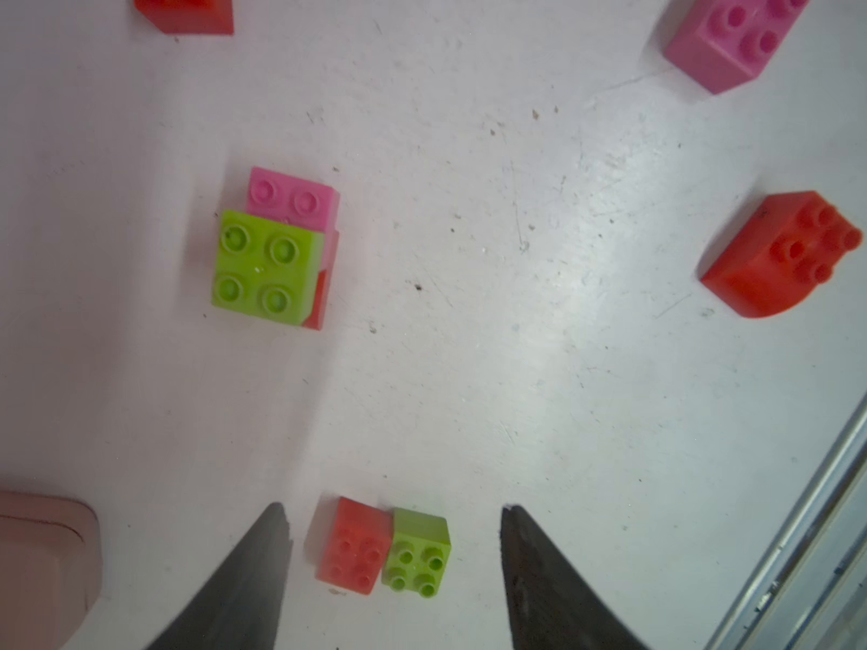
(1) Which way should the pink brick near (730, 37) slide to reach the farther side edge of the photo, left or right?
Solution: left
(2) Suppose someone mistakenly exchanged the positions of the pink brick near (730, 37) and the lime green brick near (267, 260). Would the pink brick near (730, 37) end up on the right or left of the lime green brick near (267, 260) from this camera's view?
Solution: left
